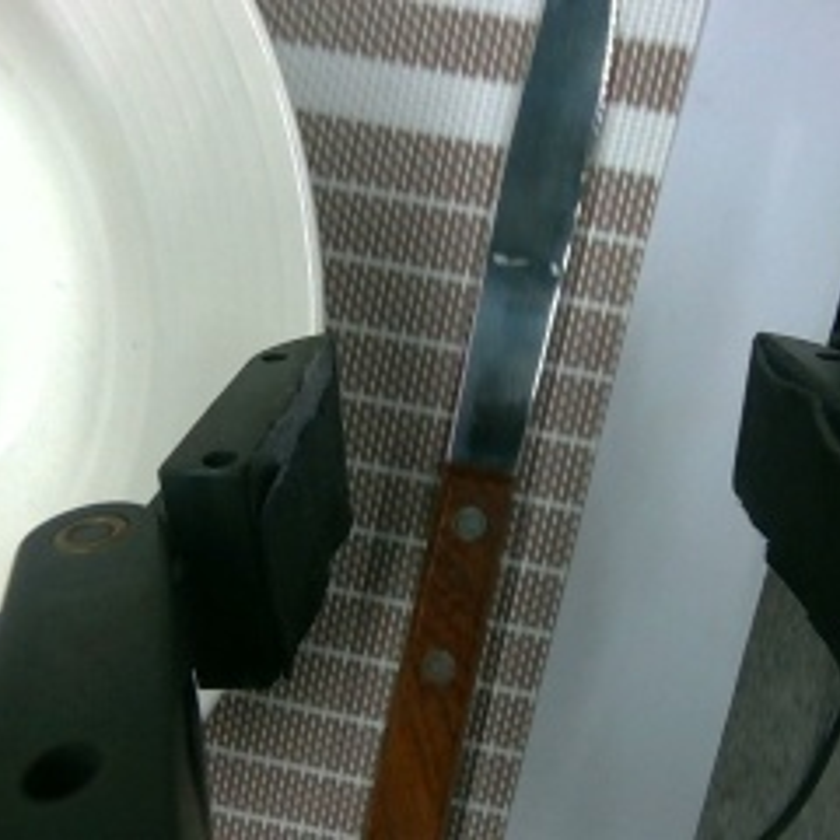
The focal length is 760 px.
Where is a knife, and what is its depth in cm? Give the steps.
Pixel: (558, 117)
Edges: (458, 412), (526, 427)
Size in pixels = sqrt((526 - 458)**2 + (427 - 412)**2) = 70 px
Physical size ~ 1.3 cm
Distance = focal length * physical size / size in pixels = 760 * 1.3 / 70 = 14.1 cm
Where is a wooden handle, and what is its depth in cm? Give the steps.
Pixel: (414, 768)
Edges: (409, 651), (474, 664)
Size in pixels = sqrt((474 - 409)**2 + (664 - 651)**2) = 66 px
Physical size ~ 1.3 cm
Distance = focal length * physical size / size in pixels = 760 * 1.3 / 66 = 15.0 cm
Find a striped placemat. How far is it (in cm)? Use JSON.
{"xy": [404, 71], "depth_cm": 13.7}
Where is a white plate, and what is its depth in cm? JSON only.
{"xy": [33, 257], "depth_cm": 13.8}
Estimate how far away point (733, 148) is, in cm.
13.5
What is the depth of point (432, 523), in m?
0.143
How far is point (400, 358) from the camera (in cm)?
14.3
